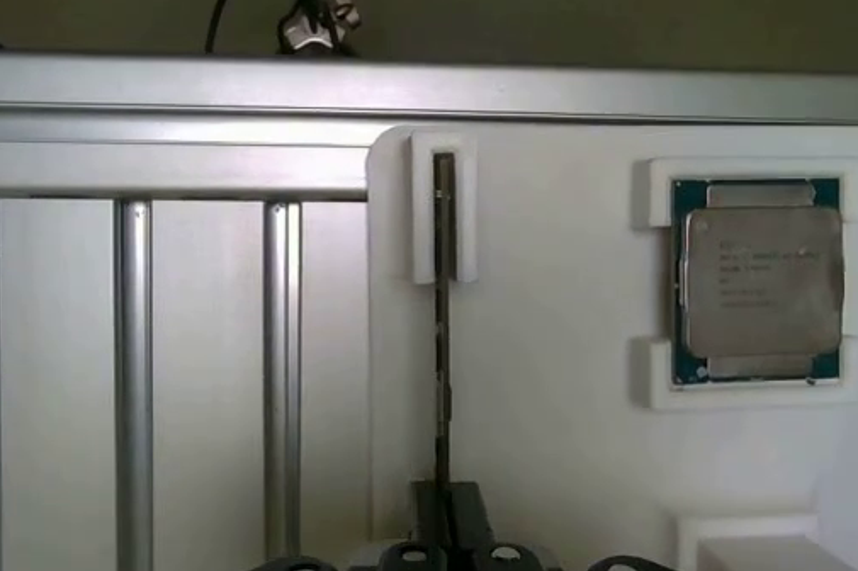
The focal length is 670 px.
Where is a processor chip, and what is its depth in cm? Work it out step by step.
Position in the image: (758, 243)
Edge pixels: (757, 181), (760, 380)
Apparent span = √((760 − 757)² + (380 − 181)²) = 199 px
Actual span ≈ 5.0 cm
Depth = focal length × actual span / apparent span = 670 × 5.0 / 199 = 16.8 cm
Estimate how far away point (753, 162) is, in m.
0.171
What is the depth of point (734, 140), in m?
0.178
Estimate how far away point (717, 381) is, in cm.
16.9
